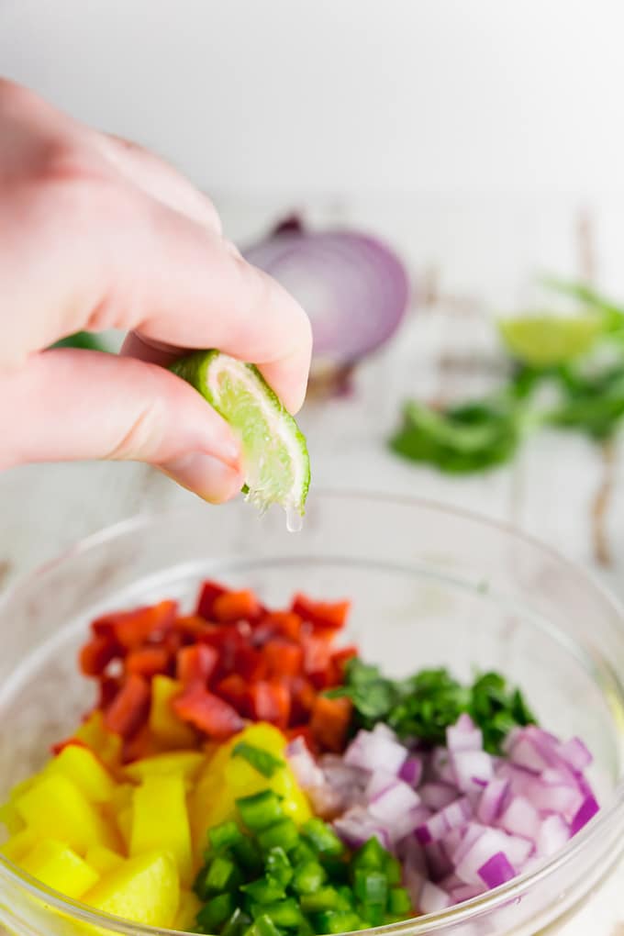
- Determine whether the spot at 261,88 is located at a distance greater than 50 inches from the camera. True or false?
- False.
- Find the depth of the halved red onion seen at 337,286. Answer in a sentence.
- The distance between the lens and the halved red onion seen at 337,286 is 27.8 inches.
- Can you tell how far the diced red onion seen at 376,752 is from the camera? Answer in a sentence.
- The diced red onion seen at 376,752 sits 17.4 inches from the camera.
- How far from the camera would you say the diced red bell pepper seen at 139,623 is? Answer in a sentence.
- The diced red bell pepper seen at 139,623 sits 18.8 inches from the camera.
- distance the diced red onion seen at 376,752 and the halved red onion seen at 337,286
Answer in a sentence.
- A string stretched from the diced red onion seen at 376,752 to the halved red onion seen at 337,286 would measure 12.0 inches.
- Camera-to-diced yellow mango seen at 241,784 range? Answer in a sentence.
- Seen from the camera, the diced yellow mango seen at 241,784 lies at a depth of 16.9 inches.
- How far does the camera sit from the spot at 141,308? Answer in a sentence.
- Judging by eye, the spot at 141,308 is 12.7 inches from the camera.
